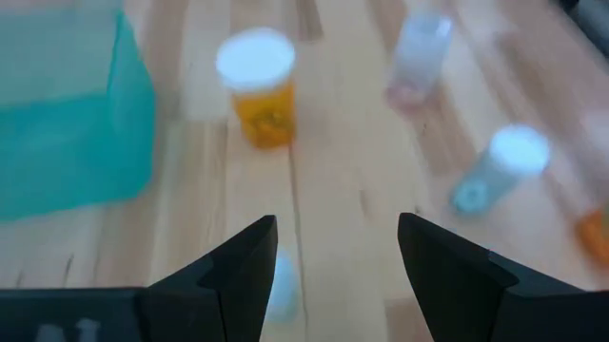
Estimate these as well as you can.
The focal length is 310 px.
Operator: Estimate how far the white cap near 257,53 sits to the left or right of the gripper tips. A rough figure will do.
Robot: Looks like 4 cm to the left.
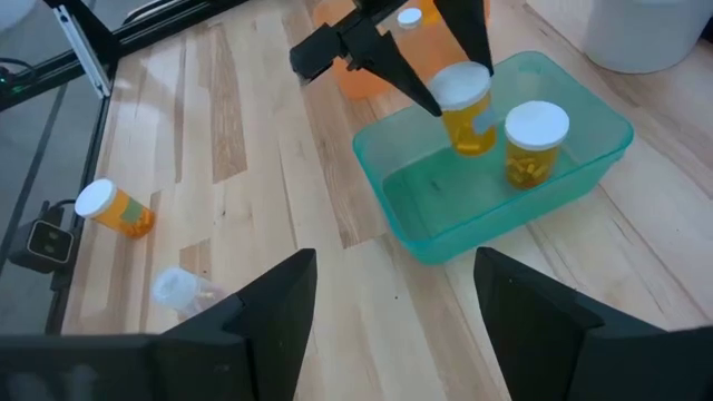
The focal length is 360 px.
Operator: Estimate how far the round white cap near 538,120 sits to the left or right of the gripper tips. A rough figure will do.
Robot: Looks like 13 cm to the right.
